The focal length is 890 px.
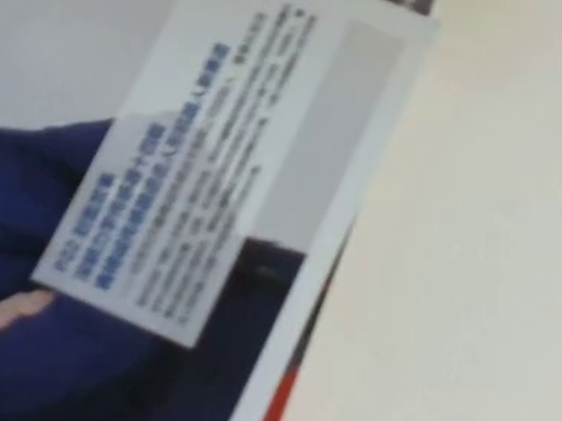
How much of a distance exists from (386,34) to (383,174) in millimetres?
57

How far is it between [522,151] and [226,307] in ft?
0.430

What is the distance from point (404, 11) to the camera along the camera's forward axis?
278 millimetres

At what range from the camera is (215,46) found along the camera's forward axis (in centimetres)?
27.4

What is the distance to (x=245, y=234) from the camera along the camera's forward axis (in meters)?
0.261

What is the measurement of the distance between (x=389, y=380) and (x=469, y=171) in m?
0.080

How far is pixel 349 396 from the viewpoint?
297 mm

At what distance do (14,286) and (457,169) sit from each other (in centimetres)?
15.7

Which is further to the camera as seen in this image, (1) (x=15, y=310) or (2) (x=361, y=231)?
(2) (x=361, y=231)

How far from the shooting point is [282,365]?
0.253 m

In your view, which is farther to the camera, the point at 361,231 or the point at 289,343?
the point at 361,231

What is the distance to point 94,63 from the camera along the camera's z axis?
272 mm

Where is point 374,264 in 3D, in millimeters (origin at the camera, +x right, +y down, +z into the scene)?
(33, 19, 309)

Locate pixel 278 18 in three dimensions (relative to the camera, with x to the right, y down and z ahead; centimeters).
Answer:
(-0.1, -5.9, 27.7)

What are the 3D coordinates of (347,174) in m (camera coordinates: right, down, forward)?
(0.020, -0.011, 0.267)

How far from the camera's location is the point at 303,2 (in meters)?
0.278

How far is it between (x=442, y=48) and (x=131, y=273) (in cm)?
14.7

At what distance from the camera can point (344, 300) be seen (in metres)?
0.305

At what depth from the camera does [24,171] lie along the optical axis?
0.263 meters

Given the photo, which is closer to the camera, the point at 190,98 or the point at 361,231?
the point at 190,98

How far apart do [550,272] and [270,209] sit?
0.363ft
